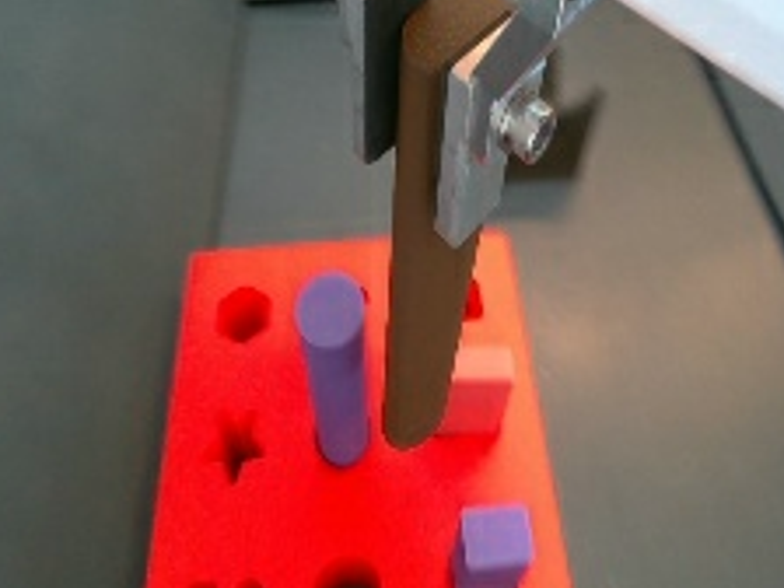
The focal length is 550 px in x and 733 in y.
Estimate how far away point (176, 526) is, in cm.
30.9
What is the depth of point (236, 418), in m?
0.34
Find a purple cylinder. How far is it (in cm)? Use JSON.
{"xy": [330, 313], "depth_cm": 25.4}
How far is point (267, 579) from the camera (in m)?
0.30
